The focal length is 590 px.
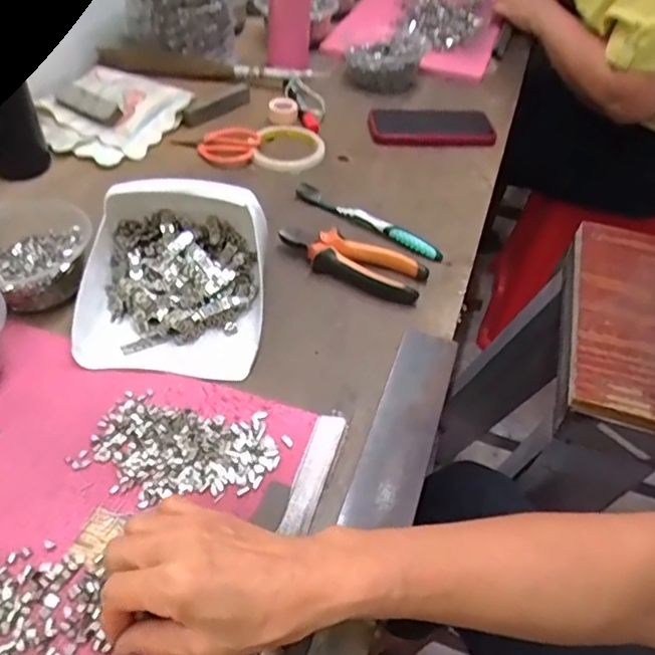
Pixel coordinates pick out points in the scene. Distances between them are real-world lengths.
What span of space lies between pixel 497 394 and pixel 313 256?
54.5cm

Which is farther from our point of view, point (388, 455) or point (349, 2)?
point (349, 2)

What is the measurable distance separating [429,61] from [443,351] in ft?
2.163

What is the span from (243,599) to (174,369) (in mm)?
235

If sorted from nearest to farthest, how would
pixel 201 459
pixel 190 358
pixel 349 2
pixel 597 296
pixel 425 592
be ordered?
1. pixel 425 592
2. pixel 201 459
3. pixel 190 358
4. pixel 597 296
5. pixel 349 2

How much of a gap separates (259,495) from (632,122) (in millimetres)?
1020

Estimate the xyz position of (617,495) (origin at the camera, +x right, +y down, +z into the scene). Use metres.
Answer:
(0.298, 0.173, 0.603)

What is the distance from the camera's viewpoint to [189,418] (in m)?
0.440

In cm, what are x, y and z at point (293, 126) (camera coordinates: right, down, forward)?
(-4.4, -26.3, 76.8)

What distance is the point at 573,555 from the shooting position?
32.3 centimetres

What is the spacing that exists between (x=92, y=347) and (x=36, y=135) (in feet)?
1.089

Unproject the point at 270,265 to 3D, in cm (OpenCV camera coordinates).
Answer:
(-5.6, -6.1, 58.1)

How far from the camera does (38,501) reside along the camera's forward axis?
39.5 cm

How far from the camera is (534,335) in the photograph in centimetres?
84.3

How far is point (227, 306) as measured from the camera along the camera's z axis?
0.519m

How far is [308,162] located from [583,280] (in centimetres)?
34.7

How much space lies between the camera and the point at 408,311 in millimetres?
557

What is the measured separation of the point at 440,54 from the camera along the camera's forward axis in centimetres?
97.1

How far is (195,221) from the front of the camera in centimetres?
57.2

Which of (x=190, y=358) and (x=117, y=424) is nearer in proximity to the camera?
(x=117, y=424)

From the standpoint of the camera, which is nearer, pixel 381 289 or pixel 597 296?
pixel 381 289

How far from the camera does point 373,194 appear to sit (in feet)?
2.209

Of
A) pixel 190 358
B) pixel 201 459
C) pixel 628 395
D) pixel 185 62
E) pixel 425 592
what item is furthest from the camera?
pixel 185 62
